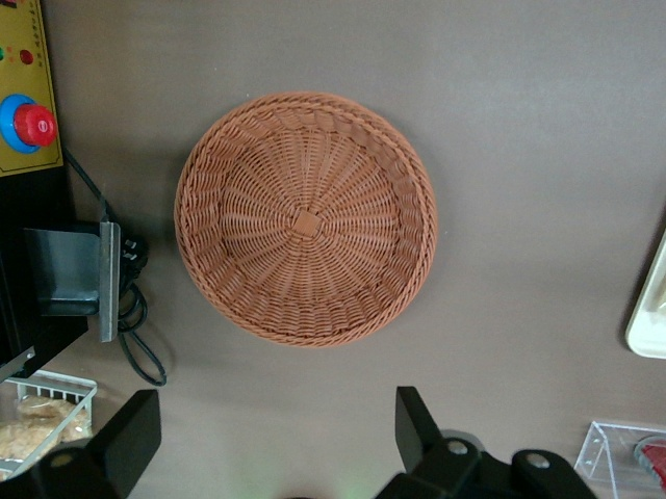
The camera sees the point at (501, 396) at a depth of 564 millimeters.
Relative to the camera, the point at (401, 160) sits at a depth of 411 millimeters.
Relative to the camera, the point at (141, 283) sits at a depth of 543 millimeters.
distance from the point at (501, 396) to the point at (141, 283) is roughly 521 millimeters
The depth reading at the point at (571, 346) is 530 millimeters.
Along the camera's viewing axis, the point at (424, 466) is 98 millimeters out.
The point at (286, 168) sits 463 millimeters from the camera.
